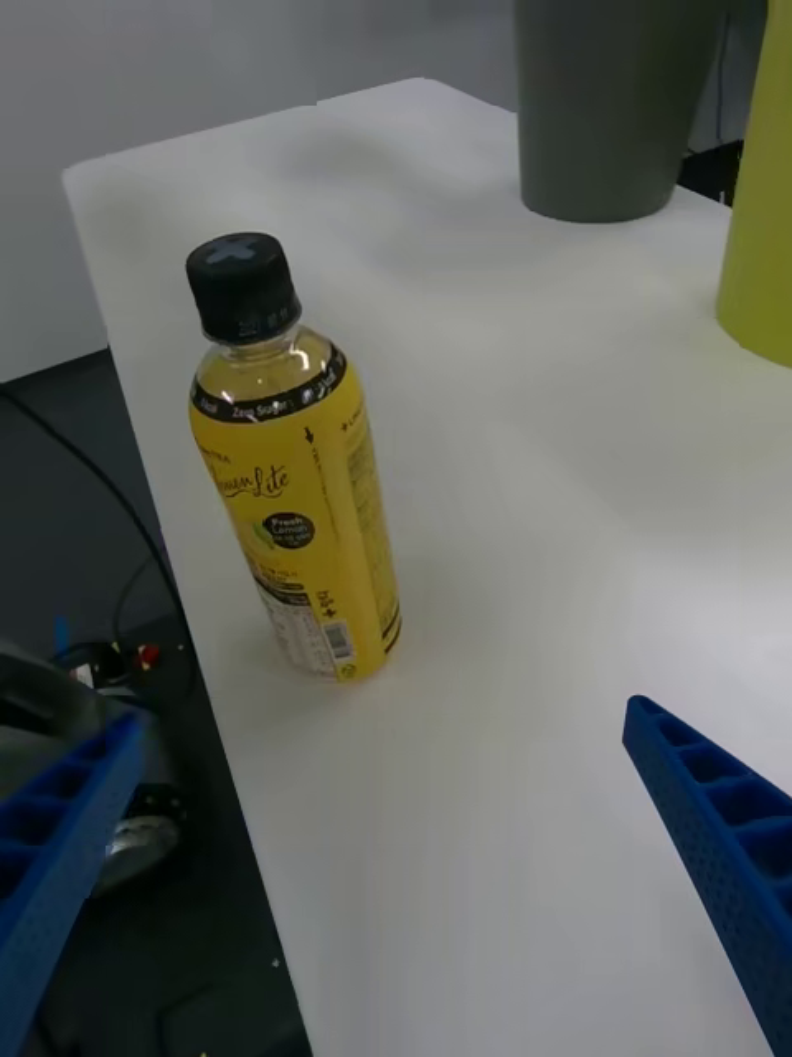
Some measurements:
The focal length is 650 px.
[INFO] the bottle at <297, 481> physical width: 6.0 cm
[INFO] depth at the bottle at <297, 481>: 22.2 cm
